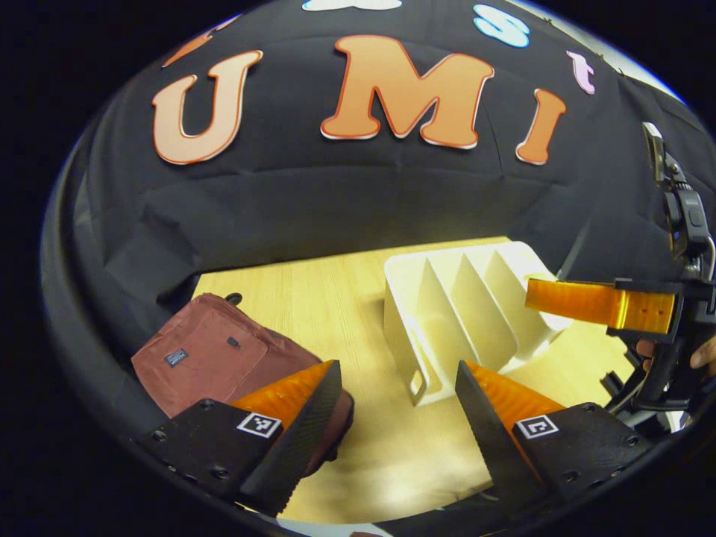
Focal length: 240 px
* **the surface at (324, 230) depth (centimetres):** 64.7
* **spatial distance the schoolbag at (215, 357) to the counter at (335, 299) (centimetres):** 32.5
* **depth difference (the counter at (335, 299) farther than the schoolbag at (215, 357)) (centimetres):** 21.5
